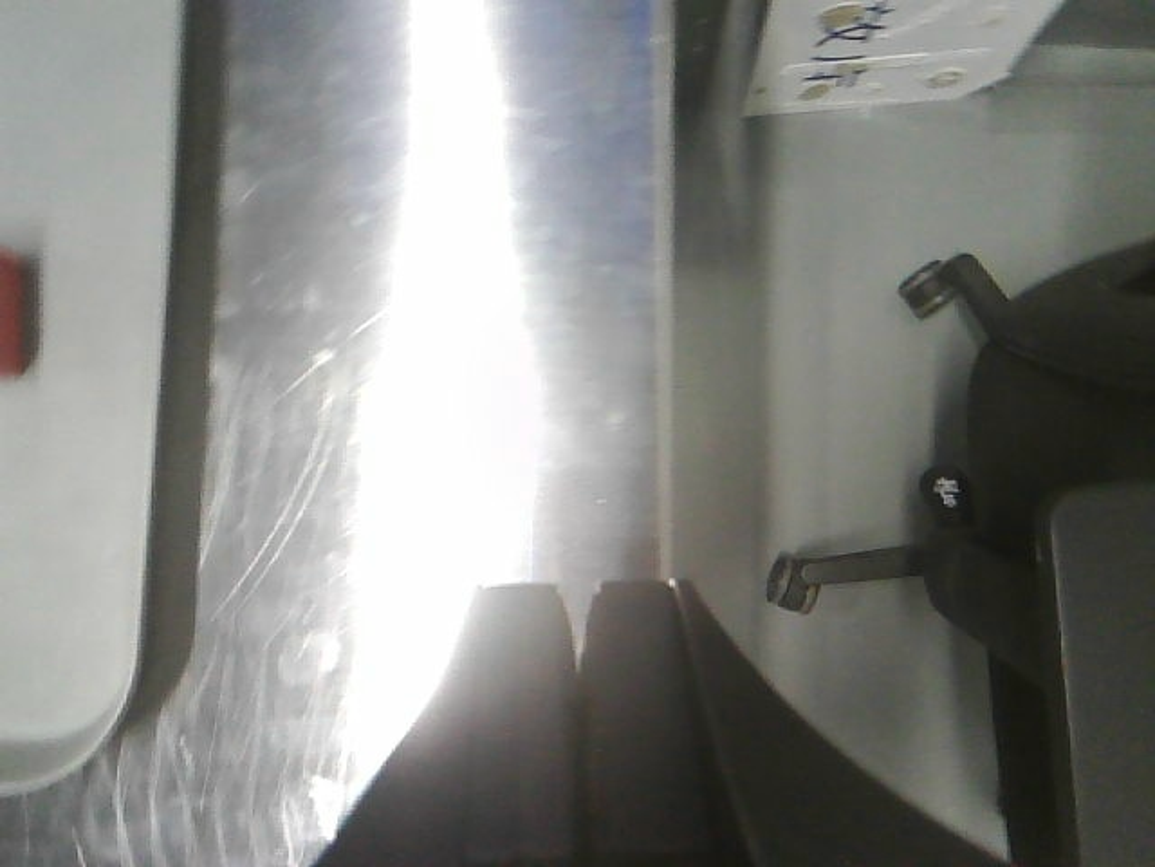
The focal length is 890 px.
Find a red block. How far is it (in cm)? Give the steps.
Position in the image: (13, 351)
Edge pixels: (13, 255), (13, 374)
Size in pixels = 374 - 255 = 119 px
Physical size ≈ 3.3 cm
Depth = focal length × physical size / size in pixels = 890 × 3.3 / 119 = 24.7 cm
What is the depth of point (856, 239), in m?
0.970
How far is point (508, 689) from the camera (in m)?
0.090
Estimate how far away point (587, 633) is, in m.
0.101
